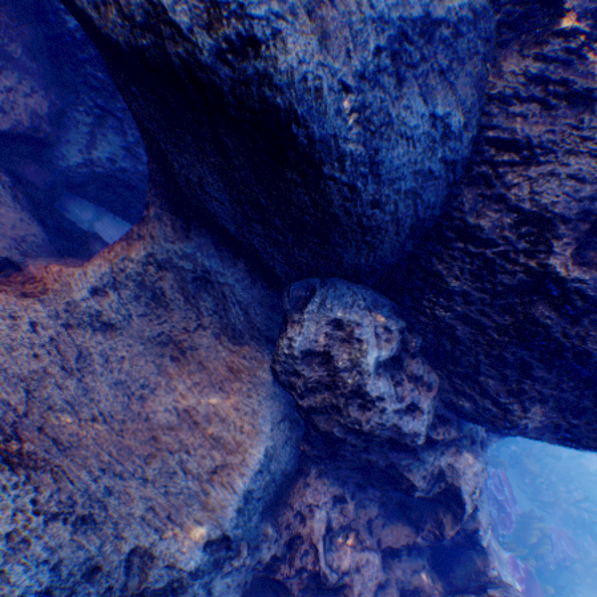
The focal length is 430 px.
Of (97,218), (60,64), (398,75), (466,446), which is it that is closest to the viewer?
(398,75)

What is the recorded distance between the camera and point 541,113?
107 inches

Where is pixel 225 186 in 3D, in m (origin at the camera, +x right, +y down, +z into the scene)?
(-0.50, -0.75, 2.94)

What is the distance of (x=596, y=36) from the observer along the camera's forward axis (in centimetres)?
257

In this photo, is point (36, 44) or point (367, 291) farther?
point (36, 44)

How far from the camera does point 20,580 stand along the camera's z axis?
2.34 meters

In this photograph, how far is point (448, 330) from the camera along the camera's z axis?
3352mm

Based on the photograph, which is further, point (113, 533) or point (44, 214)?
point (44, 214)

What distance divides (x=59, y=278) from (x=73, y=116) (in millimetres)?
1987

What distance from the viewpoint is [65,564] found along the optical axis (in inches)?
97.7

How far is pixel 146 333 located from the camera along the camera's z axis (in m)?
3.67

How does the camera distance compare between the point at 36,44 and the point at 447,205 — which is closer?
the point at 447,205

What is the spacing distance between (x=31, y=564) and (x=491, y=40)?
4.16 meters

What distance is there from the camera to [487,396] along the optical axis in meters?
3.40

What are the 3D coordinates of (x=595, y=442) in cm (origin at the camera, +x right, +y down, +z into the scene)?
(229, 112, 325)

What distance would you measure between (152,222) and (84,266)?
65 centimetres

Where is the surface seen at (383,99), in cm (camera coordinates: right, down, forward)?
(47, -110, 243)

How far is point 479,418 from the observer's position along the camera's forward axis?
3579mm

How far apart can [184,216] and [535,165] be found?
2544 millimetres

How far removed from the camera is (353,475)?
4.14 meters

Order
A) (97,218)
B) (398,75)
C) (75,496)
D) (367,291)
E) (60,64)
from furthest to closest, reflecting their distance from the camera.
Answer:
(97,218) > (60,64) > (367,291) > (75,496) > (398,75)

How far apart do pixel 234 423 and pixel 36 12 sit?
4080mm

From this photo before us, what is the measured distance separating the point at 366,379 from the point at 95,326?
2201 mm
